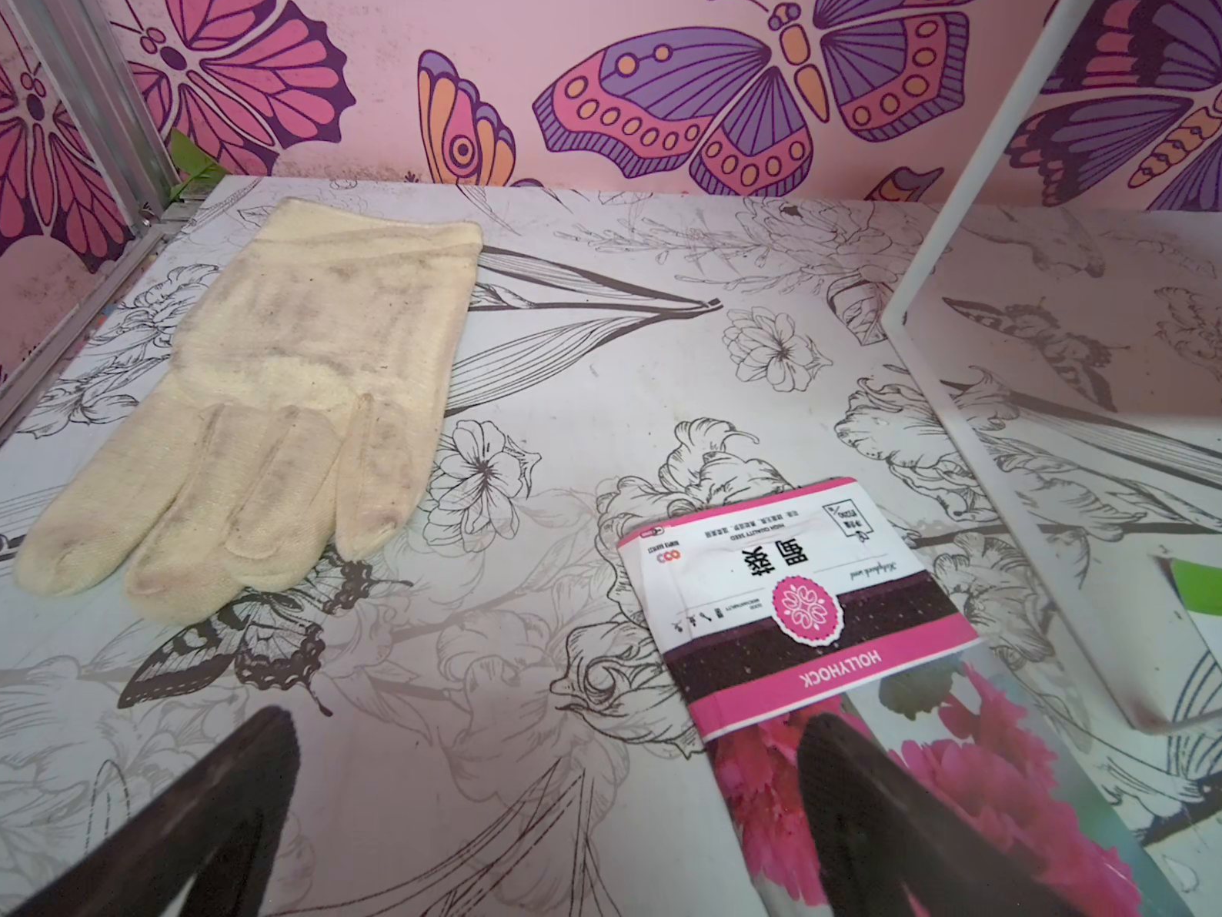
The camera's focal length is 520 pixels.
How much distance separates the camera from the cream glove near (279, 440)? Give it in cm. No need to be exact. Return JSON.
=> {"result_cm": 21}
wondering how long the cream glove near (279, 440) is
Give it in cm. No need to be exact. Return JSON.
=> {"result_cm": 25}
